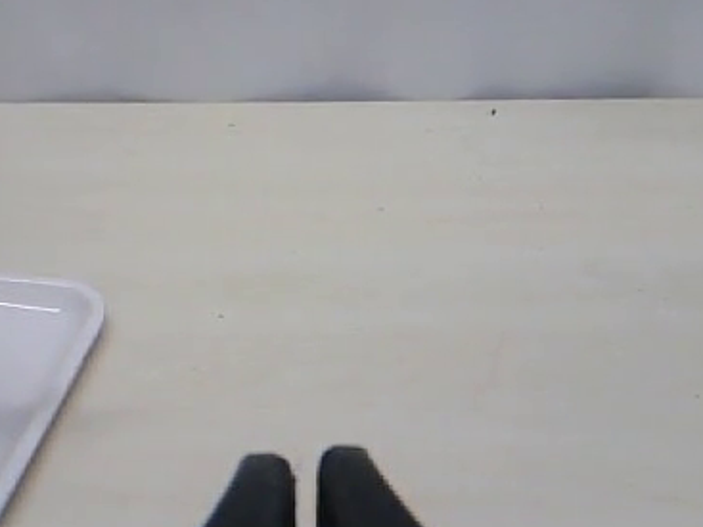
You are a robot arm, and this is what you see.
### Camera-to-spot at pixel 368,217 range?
Approx. 55.7 cm.

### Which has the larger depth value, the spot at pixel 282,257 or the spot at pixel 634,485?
The spot at pixel 282,257.

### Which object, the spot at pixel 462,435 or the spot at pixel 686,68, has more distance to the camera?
The spot at pixel 686,68.

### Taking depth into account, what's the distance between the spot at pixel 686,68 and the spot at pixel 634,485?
Approx. 43.2 cm.

